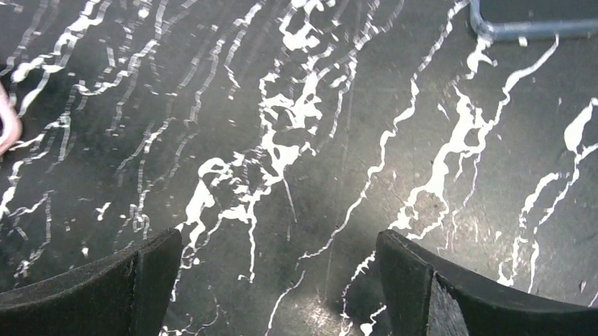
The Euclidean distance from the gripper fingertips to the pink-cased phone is 28.8 centimeters.
